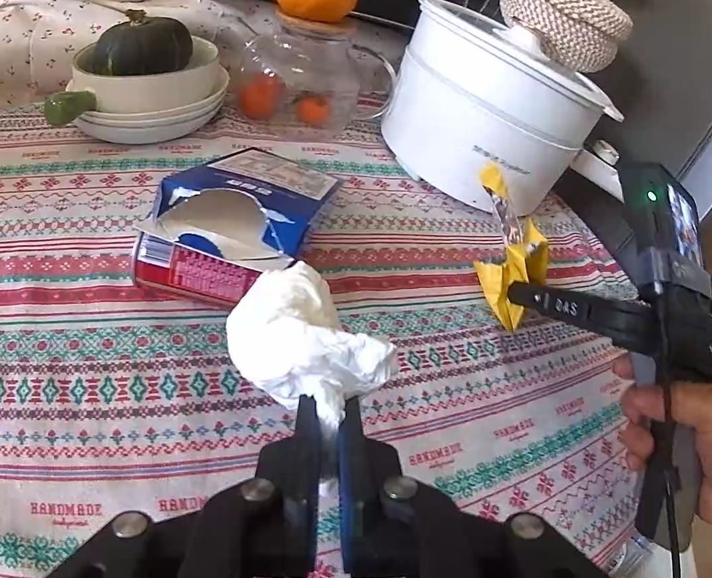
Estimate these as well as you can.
- Depth of the patterned tablecloth at pixel column 12, row 353 from the viewer?
A) 17.3 cm
B) 10.3 cm
- A
- Where along the depth axis is the cardboard box at pixel column 192, row 274, counting from the camera?
A) 21.3 cm
B) 13.1 cm
- A
- Identify whichever of the torn blue box at pixel column 246, row 207 and the white electric pot at pixel column 492, row 114 lies farther from the camera.
A) the torn blue box
B) the white electric pot
- B
- Of the green squash at pixel column 143, row 46 and the crumpled white tissue at pixel column 302, row 340, which one is farther from the camera?
A) the crumpled white tissue
B) the green squash
- B
- What's the distance to pixel column 602, row 308 from the camera position?
A) 10.6 cm
B) 17.9 cm
- B
